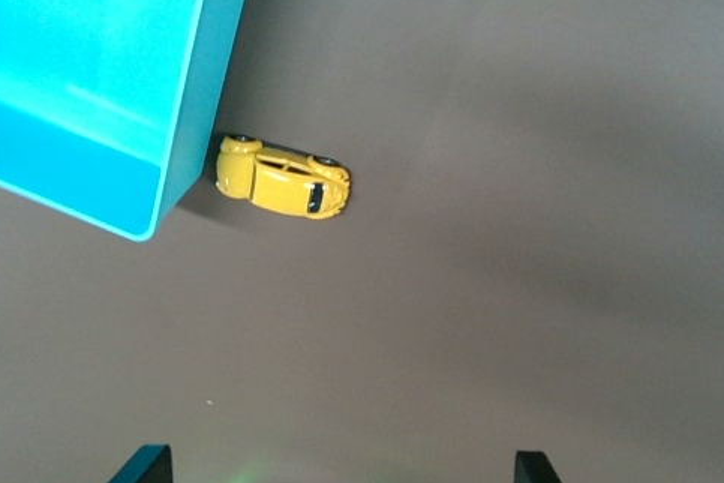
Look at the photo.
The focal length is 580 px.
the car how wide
5.1 cm
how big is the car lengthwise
10.7 cm
